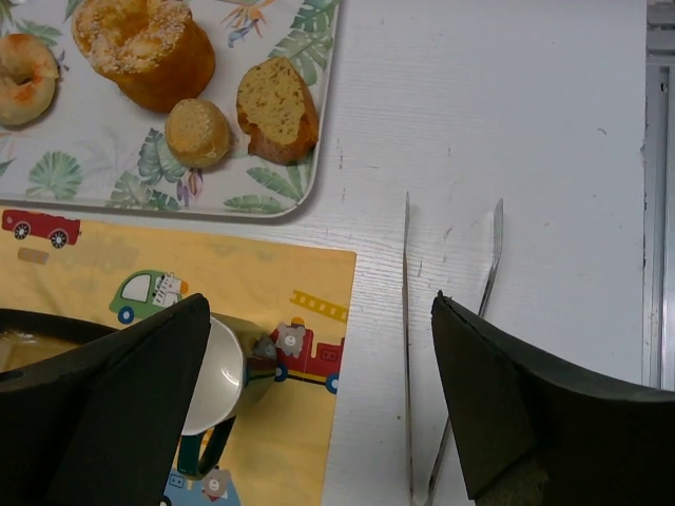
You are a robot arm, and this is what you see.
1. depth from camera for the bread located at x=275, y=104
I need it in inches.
15.8
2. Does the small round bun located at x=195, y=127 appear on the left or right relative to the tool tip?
left
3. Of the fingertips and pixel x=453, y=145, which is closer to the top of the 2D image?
pixel x=453, y=145
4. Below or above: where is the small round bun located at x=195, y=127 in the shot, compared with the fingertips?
above
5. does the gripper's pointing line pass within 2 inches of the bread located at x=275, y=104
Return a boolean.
false
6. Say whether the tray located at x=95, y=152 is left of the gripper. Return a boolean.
true
